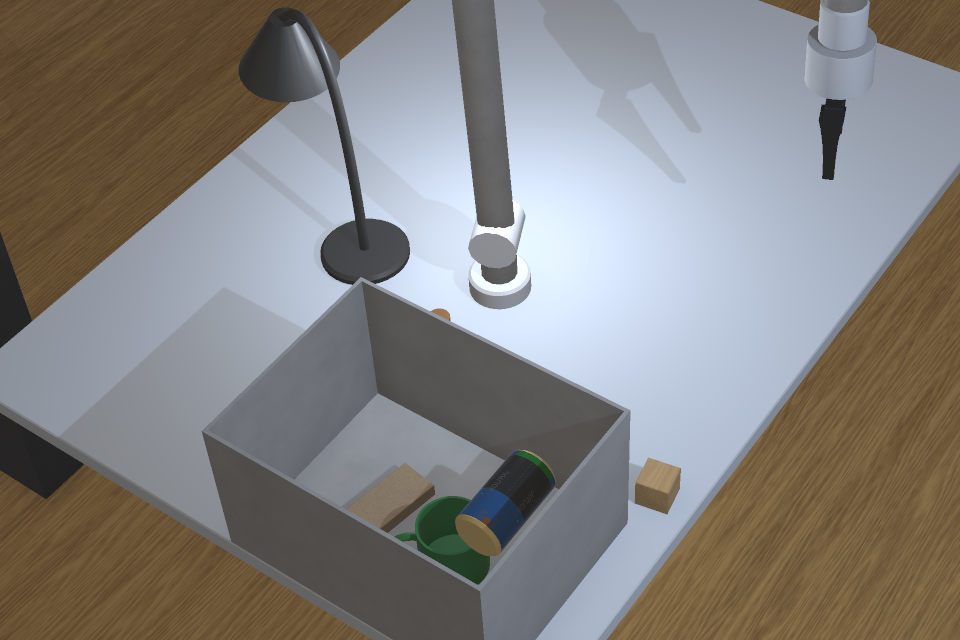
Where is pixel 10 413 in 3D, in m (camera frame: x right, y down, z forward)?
(-0.643, 0.128, 2.295)

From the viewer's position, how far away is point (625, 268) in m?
2.41

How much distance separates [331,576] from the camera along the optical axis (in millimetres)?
1994

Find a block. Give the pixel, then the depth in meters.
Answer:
(657, 485), 2.086 meters

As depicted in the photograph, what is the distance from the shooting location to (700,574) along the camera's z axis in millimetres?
3010

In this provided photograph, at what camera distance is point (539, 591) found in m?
1.94

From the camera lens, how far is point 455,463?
2.18 metres

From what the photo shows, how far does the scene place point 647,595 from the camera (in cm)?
298.5

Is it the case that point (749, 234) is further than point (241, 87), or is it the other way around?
point (241, 87)

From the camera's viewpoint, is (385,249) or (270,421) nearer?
(270,421)

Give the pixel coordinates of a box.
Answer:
(394, 498)

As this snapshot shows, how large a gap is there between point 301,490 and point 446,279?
598mm

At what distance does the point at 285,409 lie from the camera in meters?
2.08

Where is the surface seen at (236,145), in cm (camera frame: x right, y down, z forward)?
(-56.4, -40.4, 388.2)

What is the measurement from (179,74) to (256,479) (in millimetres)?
2315

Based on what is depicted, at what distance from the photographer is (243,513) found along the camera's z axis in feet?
6.67

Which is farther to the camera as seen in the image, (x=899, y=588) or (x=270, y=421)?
(x=899, y=588)

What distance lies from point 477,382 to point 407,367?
12.2 cm

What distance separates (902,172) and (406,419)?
0.86 metres
